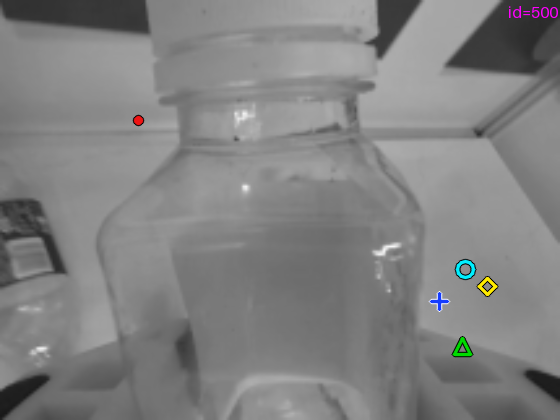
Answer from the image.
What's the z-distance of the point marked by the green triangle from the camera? ~7.3 cm
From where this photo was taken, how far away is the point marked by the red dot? ~42.9 cm
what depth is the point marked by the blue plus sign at ~46.0 cm
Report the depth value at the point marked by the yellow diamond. ~50.4 cm
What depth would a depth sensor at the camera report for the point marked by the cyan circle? ~50.6 cm
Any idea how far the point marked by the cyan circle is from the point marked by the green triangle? ~49.6 cm
